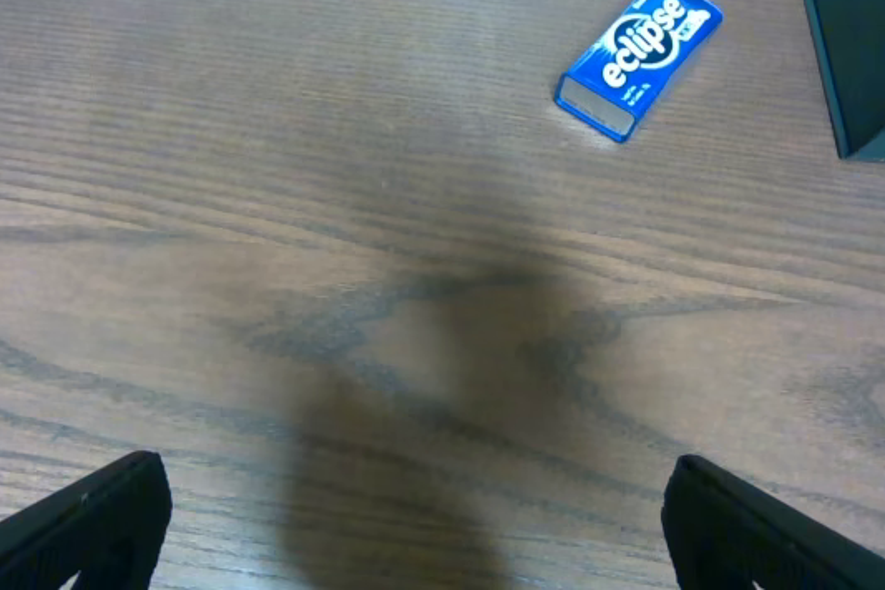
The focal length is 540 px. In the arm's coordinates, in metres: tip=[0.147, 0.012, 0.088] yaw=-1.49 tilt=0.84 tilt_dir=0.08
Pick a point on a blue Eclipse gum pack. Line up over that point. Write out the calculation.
Blue Eclipse gum pack: pixel (610, 88)
Where the gripper would land: (408, 495)
Offset right in the image ≈ 0.082 m
Offset up in the image ≈ 0.160 m
Image right, in the arm's axes = (cos(yaw), sin(yaw)) = (cos(-1.49), sin(-1.49)) = (0.081, -0.997)
Image up, in the arm's axes = (-sin(yaw), cos(yaw)) = (0.997, 0.081)
Move = offset right × image right + offset up × image up = 0.082 × (0.081, -0.997) + 0.160 × (0.997, 0.081) = (0.166, -0.069) m
Target = tip + move = (0.147, 0.012) + (0.166, -0.069) = (0.313, -0.057) m
Distance to move = √(0.166² + (-0.069)²) = 0.180 m
Lined up already (within 0.02 m)? 0.180 ≥ 0.02, so no
